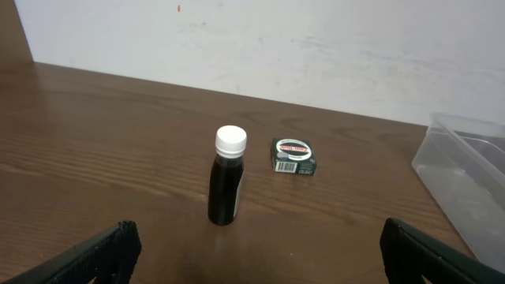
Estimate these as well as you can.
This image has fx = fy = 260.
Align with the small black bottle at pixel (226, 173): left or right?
left
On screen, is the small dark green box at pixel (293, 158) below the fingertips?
no
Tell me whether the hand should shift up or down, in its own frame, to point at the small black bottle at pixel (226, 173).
down
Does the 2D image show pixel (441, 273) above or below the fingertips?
below
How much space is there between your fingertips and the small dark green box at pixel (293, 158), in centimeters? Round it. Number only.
29
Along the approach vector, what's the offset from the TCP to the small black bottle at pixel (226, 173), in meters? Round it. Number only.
0.15
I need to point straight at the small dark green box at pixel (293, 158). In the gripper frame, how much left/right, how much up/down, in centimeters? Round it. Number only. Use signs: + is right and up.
(6, -12)
